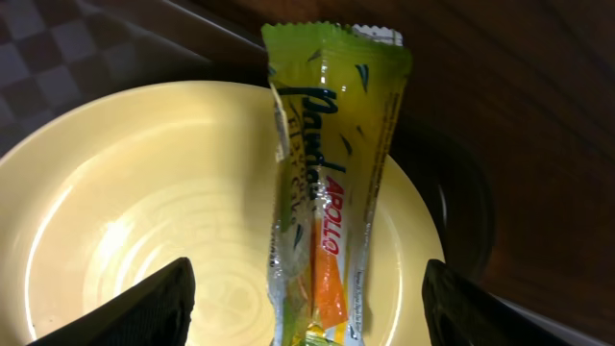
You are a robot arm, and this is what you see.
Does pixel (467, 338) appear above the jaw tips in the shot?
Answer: No
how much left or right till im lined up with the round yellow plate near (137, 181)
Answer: 6.6cm to the left
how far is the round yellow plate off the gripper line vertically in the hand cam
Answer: 1.7cm up
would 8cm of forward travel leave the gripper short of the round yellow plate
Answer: No
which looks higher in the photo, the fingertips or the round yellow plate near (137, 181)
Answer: The round yellow plate near (137, 181)
